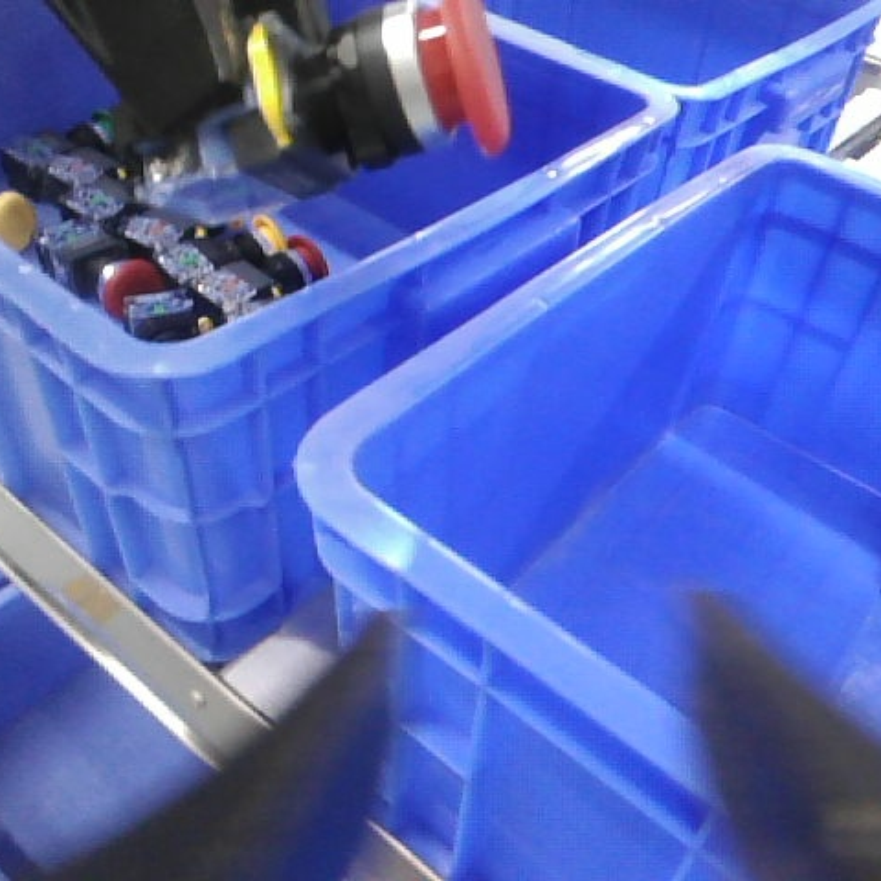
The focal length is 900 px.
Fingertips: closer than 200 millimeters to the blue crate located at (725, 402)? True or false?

false

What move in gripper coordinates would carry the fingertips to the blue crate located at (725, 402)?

right 112 millimeters; down 107 millimeters; forward 407 millimeters

